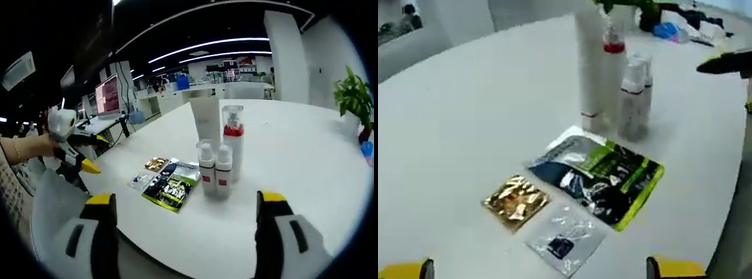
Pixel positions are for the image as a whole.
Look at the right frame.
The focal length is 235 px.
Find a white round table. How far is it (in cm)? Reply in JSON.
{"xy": [410, 145], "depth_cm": 41.0}
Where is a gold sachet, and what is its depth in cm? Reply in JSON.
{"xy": [516, 202], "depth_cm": 27.9}
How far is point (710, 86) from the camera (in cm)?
43.6
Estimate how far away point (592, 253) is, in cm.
21.7
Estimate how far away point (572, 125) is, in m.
0.379
